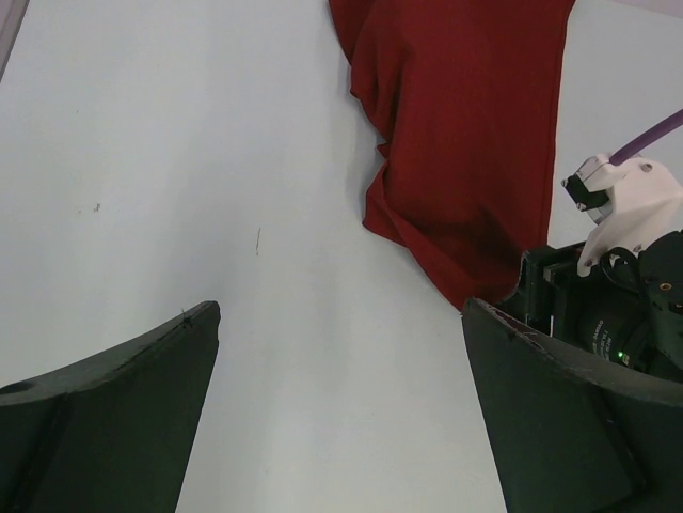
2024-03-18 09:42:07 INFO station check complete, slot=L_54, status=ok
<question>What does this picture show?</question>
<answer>A robot gripper's two dark fingers are over a white surface with a crumpled red cloth lying on it, and a black and white device with a cable is at the right.</answer>
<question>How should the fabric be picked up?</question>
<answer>Pinch a fold and lift gently.</answer>
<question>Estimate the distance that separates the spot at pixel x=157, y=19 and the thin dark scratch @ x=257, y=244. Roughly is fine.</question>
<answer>Estimated: 25 centimeters.</answer>
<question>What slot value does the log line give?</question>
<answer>L_54</answer>
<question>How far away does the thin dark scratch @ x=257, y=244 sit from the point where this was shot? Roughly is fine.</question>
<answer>That's 36 centimeters.</answer>
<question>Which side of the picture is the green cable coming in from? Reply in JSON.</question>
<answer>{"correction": "The cable is purple, not green", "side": "right"}</answer>
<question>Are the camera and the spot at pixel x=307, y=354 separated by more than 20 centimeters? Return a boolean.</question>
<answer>True</answer>
